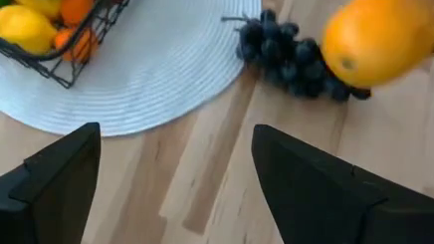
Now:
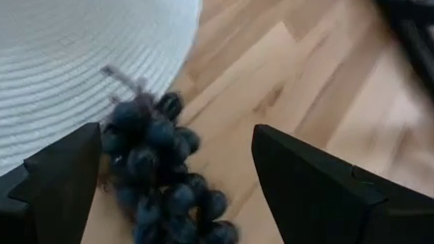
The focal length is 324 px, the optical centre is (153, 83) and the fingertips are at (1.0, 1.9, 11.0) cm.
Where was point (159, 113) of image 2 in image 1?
[264, 21]
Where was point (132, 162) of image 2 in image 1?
[264, 50]
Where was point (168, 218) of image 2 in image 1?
[303, 69]
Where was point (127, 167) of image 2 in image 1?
[264, 55]
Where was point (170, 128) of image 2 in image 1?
[274, 26]
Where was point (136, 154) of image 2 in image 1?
[265, 46]
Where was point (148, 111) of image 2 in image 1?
[258, 25]
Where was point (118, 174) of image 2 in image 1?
[263, 66]
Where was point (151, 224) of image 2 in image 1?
[296, 77]
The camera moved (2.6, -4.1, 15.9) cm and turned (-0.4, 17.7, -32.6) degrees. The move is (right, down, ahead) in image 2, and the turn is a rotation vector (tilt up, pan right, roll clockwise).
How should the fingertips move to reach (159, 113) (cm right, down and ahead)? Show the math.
In image 1: (264, 21)
Lens distortion: small
With the camera's turn undone = (264, 21) rotated by (0.4, -17.7, 32.6) degrees = (180, 61)
Shift in y = 61 - 113 = -52 px
Pixels from centre = 61 - 83 = -22 px
Depth = (focal length * move down - pixels from centre * move ahead) / shift = (324 * (-4.1) - (-22) * 15.9) / (-52) = (-1328.4 - (-349.8)) / (-52) = -978.6 / (-52) = 18.8 cm
Right of the camera = (x - centre x) * depth / focal length = (159 - 153) * 18.8 / 324 = 0.3 cm
Down from the camera = (y - centre y) * depth / focal length = (113 - 83) * 18.8 / 324 = 1.7 cm
From the fingertips = (right, down, depth) - fingertips = (0.3, 1.7, 18.8) - (1.0, 1.9, 11.0) = (-0.7, -0.2, 7.8) cm
If I closed now, would that point be between the fingertips? no
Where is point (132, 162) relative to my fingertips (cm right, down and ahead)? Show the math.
In image 1: (264, 50)
Lens distortion: small
With the camera's turn undone = (264, 50) rotated by (0.4, -17.7, 32.6) degrees = (166, 84)
Shift in y = 84 - 162 = -78 px
Pixels from centre = 84 - 83 = 1 px
Depth = (focal length * move down - pixels from centre * move ahead) / shift = (324 * (-4.1) - 1 * 15.9) / (-78) = (-1328.4 - 15.9) / (-78) = -1344.3 / (-78) = 17.2 cm
Right of the camera = (x - centre x) * depth / focal length = (132 - 153) * 17.2 / 324 = -1.1 cm
Down from the camera = (y - centre y) * depth / focal length = (162 - 83) * 17.2 / 324 = 4.2 cm
From the fingertips = (right, down, depth) - fingertips = (-1.1, 4.2, 17.2) - (1.0, 1.9, 11.0) = (-2.1, 2.3, 6.2) cm
If I closed now, would that point be between the fingertips? no
